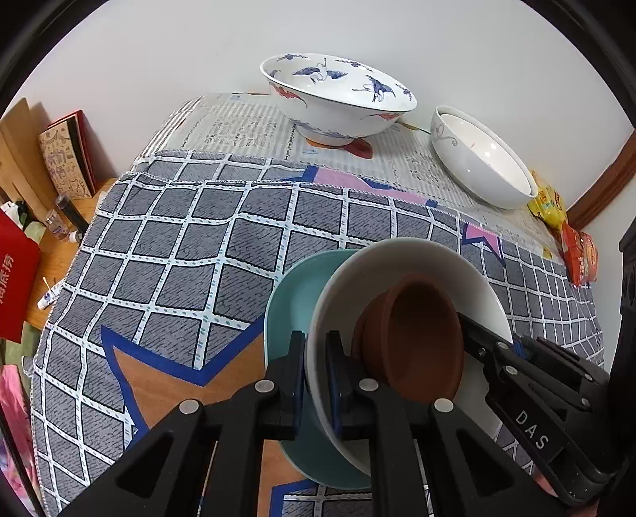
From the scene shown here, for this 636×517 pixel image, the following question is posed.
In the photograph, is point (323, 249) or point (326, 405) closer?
point (326, 405)

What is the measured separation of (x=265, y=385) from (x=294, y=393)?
0.034 ft

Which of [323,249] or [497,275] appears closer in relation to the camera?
[323,249]

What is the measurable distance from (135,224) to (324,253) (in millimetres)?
161

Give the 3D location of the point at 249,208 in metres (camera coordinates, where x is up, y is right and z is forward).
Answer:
(0.052, -0.049, 0.178)

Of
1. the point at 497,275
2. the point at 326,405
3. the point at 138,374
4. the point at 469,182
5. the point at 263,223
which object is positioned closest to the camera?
the point at 326,405

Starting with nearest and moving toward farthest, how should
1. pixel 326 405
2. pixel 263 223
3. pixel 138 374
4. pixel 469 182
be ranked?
pixel 326 405, pixel 138 374, pixel 263 223, pixel 469 182

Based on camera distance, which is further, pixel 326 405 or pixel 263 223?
pixel 263 223

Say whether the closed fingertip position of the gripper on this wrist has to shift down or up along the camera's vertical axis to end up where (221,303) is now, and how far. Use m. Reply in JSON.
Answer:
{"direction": "up", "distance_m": 0.019}

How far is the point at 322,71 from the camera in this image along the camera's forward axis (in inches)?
9.81

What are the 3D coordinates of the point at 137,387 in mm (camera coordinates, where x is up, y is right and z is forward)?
(-65, -104, 105)

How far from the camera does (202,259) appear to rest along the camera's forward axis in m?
0.15

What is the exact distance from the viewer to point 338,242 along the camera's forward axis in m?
0.18

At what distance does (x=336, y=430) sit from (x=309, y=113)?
0.24m

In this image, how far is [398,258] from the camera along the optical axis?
4.88 inches

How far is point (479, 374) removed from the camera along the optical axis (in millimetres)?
115

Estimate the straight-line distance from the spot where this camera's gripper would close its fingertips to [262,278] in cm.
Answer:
5.4

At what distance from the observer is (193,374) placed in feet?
0.39

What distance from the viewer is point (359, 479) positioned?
10.2cm

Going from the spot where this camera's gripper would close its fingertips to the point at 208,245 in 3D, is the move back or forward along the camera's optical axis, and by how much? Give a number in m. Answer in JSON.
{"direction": "forward", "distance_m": 0.030}

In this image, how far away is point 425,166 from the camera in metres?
0.28

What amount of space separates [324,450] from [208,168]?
0.796 feet

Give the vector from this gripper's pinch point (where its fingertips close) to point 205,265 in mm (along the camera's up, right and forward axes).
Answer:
(42, -71, 20)

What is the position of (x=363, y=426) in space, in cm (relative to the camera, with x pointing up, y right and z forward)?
(-4.7, 1.5, 6.5)

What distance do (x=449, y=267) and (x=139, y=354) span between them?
0.19m

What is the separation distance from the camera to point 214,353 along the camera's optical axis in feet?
0.42

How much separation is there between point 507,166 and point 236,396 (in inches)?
18.43
